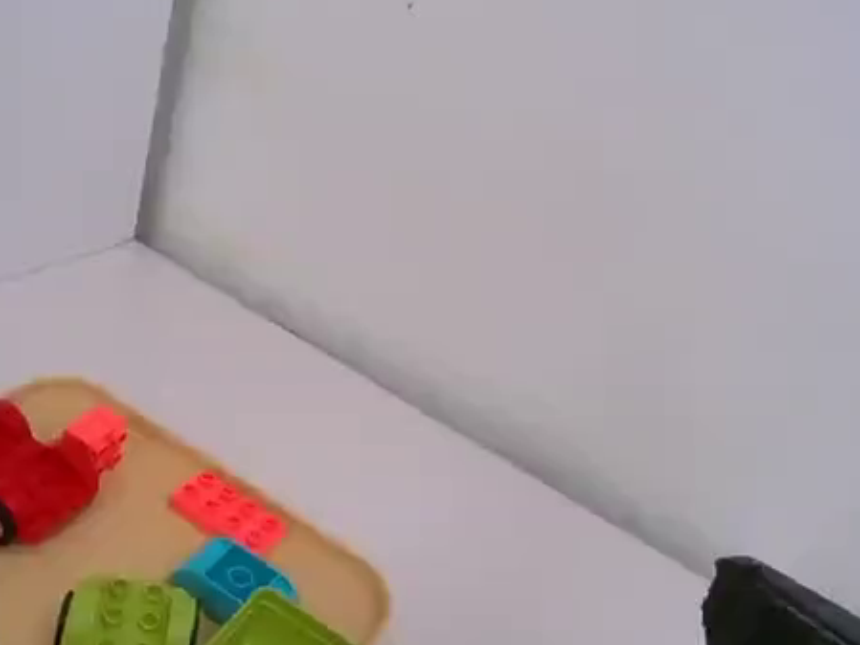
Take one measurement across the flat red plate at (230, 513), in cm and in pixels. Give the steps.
Physical size ≈ 6.6 cm
Edges: (180, 485), (277, 544)
Size in the image = √((277 − 180)² + (544 − 485)²) = 114 px
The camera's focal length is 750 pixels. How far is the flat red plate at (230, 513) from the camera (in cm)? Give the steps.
Depth = focal length × physical size ÷ size in the image = 750 × 6.6 ÷ 114 = 43.4 cm
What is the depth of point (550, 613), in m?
0.457
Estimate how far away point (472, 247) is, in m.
0.572
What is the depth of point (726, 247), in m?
0.485
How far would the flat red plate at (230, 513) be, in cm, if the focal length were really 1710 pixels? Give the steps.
Depth = focal length × physical size ÷ size in the image = 1710 × 6.6 ÷ 114 = 99.0 cm
